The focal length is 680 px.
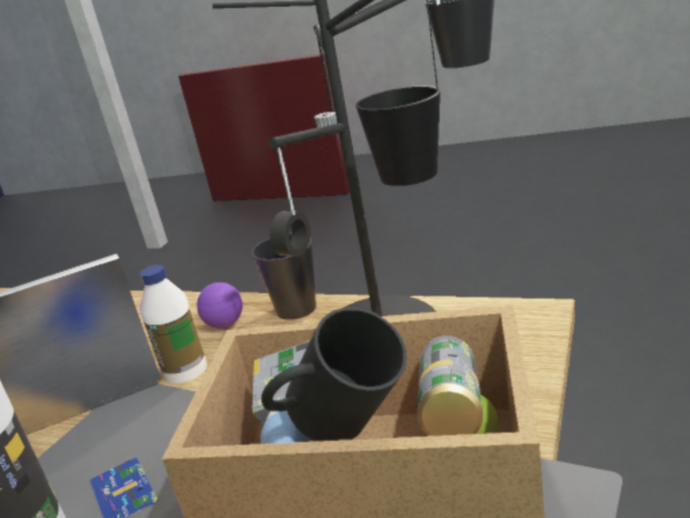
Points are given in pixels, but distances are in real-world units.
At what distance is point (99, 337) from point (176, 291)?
0.355 ft

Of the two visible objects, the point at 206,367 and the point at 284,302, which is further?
the point at 284,302

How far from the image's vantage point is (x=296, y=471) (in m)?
0.543

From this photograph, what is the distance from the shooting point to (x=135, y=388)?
0.870 metres

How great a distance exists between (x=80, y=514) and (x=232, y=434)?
18.0 cm

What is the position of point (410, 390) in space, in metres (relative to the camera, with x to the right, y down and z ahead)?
(0.069, 0.139, 0.724)

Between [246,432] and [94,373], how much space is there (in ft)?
0.772

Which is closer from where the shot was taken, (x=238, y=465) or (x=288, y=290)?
(x=238, y=465)

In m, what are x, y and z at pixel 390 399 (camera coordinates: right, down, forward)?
(0.049, 0.151, 0.733)

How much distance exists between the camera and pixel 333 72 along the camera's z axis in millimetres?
755

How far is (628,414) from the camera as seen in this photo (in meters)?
1.748

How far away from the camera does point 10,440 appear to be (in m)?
0.578

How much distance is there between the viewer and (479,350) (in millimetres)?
692

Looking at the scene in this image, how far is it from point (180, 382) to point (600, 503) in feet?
1.707

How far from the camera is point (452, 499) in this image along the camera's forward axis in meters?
0.536

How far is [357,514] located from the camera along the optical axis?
0.556 meters
